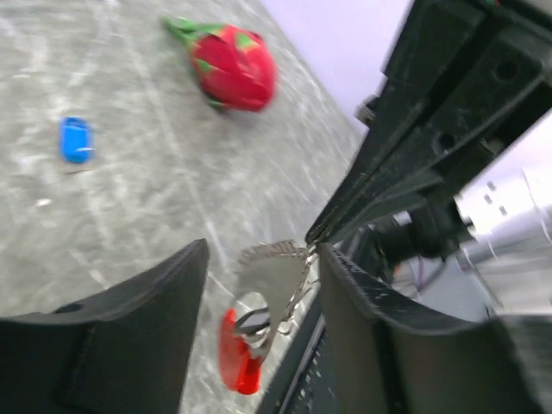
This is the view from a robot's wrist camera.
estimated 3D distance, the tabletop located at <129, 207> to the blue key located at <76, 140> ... 0.074 m
